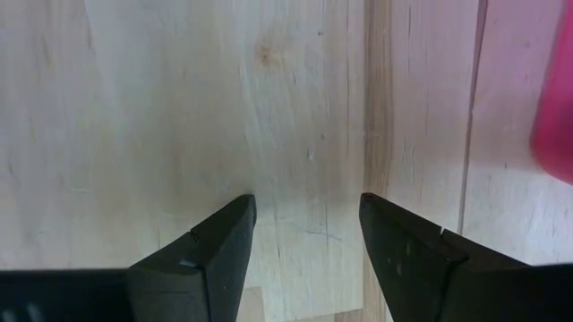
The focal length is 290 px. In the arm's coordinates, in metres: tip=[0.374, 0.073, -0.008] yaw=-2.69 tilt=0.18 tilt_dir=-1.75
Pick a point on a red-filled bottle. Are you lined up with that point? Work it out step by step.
Red-filled bottle: at (551, 139)
Spot straight below the gripper: (312, 207)
Error right in the image ≈ 0.096 m
Error up in the image ≈ 0.026 m
Image right, in the arm's axes = (cos(yaw), sin(yaw)) = (cos(-2.69), sin(-2.69)) = (-0.900, -0.436)
Image up, in the arm's axes = (-sin(yaw), cos(yaw)) = (0.436, -0.900)
Move = error right · image right + error up · image up = 0.096 · (-0.900, -0.436) + 0.026 · (0.436, -0.900) = (-0.075, -0.065) m
Target = tip + move = (0.374, 0.073) + (-0.075, -0.065) = (0.299, 0.008) m
Distance to move = √((-0.075)² + (-0.065)²) = 0.099 m
Lined up (within 0.02 m)? 0.099 ≥ 0.02, so no
